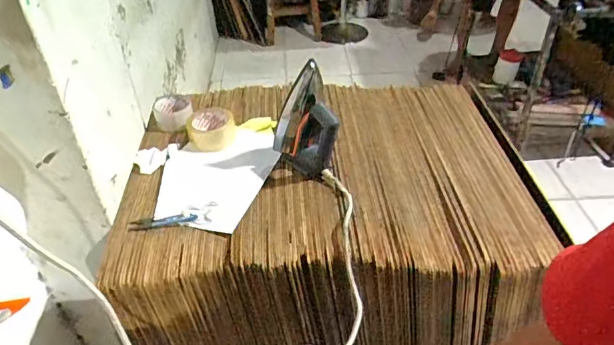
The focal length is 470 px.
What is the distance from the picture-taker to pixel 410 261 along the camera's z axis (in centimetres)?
75.8

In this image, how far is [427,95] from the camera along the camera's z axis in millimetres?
1160

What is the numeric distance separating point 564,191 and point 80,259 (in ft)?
6.383

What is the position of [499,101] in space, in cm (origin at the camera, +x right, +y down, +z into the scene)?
(88.7, -32.5, 219.1)

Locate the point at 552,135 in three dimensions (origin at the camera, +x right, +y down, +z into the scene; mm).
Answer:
(1049, -158, 2030)

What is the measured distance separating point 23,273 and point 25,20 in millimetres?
509

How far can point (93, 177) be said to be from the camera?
2.474ft

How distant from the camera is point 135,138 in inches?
38.58

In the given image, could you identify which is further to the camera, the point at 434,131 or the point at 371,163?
the point at 434,131

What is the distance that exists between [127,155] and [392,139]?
0.554 meters

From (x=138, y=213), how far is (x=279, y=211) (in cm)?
25.5

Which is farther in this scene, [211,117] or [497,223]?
[211,117]

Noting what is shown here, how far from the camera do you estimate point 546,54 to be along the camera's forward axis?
1762mm

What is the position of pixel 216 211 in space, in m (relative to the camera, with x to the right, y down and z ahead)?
(-0.163, 0.070, 0.833)

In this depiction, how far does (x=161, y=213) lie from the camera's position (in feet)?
2.751

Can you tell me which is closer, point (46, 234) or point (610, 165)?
point (46, 234)

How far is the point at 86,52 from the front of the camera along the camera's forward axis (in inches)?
29.64

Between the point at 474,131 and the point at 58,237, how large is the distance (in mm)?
877

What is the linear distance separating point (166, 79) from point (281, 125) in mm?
1235

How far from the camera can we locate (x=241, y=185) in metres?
0.886

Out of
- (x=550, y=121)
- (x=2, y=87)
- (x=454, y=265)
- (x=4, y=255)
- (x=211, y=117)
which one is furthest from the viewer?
(x=550, y=121)

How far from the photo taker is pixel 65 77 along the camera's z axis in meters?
0.666

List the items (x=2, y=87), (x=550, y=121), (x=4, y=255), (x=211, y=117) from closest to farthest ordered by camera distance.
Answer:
(x=2, y=87), (x=4, y=255), (x=211, y=117), (x=550, y=121)
